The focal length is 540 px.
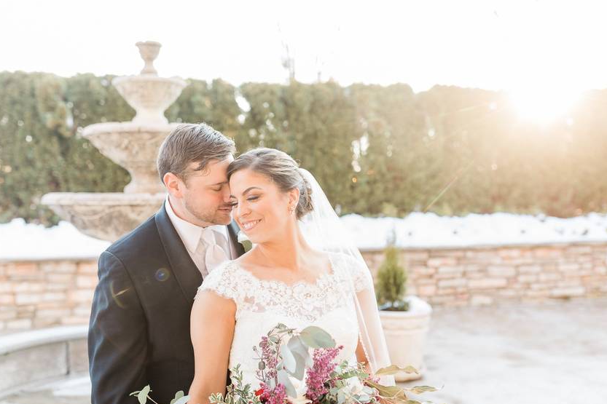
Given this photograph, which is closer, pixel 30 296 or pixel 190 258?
pixel 190 258

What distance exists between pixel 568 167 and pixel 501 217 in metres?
1.83

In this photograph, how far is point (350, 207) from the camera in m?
9.45

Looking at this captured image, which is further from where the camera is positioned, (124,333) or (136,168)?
(136,168)

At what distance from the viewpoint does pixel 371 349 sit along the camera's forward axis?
96.4 inches

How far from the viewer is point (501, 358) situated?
5.75 meters

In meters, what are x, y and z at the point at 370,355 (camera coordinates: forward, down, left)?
(2.45, 0.70, -0.31)

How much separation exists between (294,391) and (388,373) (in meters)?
0.35

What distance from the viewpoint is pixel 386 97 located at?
30.9 ft

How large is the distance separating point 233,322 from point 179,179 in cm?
71

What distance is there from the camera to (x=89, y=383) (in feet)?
15.0

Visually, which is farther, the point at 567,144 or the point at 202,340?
the point at 567,144

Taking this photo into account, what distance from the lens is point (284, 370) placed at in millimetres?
1568

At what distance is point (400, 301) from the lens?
550cm

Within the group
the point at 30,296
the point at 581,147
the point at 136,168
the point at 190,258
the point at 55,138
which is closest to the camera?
the point at 190,258

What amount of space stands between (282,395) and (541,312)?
282 inches

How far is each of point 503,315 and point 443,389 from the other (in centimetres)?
310

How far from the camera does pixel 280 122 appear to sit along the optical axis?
8.80 m

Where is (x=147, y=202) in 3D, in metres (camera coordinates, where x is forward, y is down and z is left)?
(3.74, 0.00, 1.09)

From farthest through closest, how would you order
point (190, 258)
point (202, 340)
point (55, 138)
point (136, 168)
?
point (55, 138), point (136, 168), point (190, 258), point (202, 340)

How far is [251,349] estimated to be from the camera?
2.03 meters

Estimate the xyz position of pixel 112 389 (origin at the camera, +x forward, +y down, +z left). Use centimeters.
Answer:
(212, 75, 76)

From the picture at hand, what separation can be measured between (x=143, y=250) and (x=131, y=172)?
2172mm
